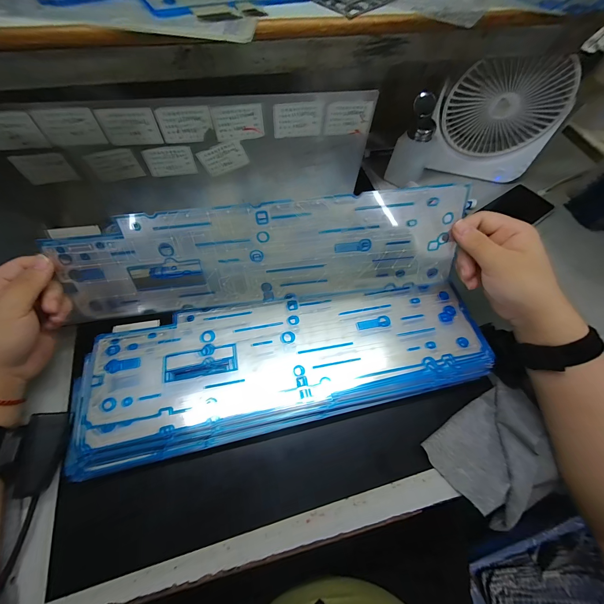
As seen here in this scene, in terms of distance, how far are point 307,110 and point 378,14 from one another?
121mm

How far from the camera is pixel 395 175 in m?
0.487

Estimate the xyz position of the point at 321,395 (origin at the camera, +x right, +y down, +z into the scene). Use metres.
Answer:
(0.020, 0.095, 0.281)

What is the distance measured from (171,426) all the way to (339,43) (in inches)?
14.81

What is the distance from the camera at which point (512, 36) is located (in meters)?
0.266

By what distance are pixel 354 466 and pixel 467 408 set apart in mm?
144

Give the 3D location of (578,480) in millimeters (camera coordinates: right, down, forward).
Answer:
(274, 177, 273)

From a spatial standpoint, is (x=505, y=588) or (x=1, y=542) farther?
(x=505, y=588)

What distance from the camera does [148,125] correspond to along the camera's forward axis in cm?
32.4

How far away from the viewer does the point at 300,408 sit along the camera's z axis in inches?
10.82

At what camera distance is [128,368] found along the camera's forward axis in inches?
11.25

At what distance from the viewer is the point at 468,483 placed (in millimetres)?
280

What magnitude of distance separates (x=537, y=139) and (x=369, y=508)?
1.939 ft

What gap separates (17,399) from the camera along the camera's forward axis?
0.268 meters

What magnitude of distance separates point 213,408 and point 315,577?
318 millimetres

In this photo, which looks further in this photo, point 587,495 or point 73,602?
point 587,495

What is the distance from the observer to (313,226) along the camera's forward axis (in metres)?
0.273

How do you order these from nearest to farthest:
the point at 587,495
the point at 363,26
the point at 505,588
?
1. the point at 363,26
2. the point at 587,495
3. the point at 505,588

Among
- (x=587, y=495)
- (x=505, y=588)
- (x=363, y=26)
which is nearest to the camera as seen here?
(x=363, y=26)

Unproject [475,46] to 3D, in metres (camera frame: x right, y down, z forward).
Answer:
(0.168, -0.246, 0.266)

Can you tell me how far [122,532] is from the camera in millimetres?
257

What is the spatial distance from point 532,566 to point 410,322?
109.4 centimetres
